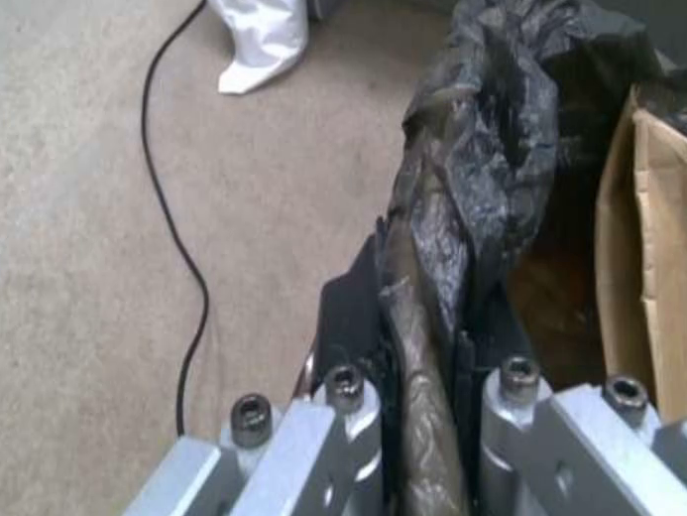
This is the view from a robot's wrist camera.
Can you tell how far pixel (546,114) is from the camera?
[A] 21 cm
[B] 13 cm
[B]

Check whether pixel (523,73) lies at a greater depth than pixel (653,160).
[A] No
[B] Yes
[A]

If I'm looking through this camera, how far away is pixel (666,161)?
[A] 16 cm
[B] 25 cm
[A]

Depth reading at pixel (670,80)?
[A] 16 cm
[B] 5 cm
[C] 9 cm
[D] 3 cm
[A]

If you measured straight from pixel (666,161) to pixel (670,80) with a ruler, what would you get?
[A] 1 cm
[B] 2 cm
[B]

